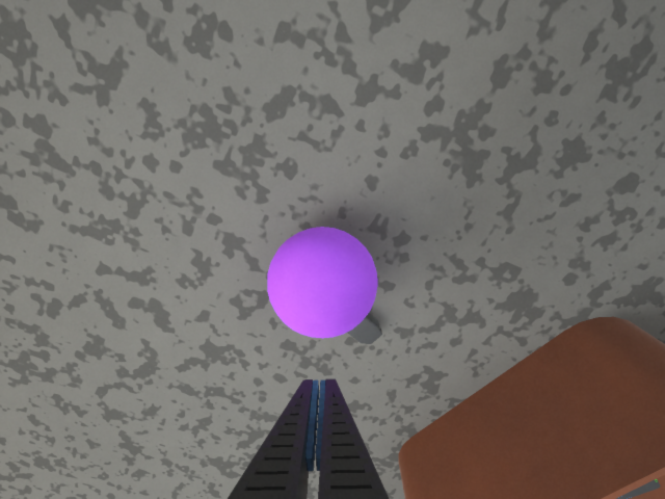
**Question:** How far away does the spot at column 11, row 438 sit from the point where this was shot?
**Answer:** ~24.7 centimeters

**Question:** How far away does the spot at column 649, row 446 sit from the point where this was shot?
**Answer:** ~13.6 centimeters

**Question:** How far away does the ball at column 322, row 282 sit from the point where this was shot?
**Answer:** ~12.8 centimeters

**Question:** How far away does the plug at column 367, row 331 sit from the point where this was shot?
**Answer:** ~19.0 centimeters

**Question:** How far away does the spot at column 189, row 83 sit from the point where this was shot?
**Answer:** ~14.9 centimeters

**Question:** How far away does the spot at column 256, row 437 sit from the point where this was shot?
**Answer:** ~24.1 centimeters

